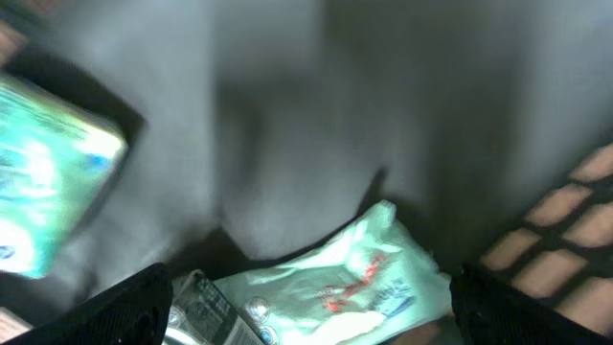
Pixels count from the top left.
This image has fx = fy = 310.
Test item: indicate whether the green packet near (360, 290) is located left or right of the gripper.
Right for the green packet near (360, 290).

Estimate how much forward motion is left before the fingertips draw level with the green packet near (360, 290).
It's 0.051 m.

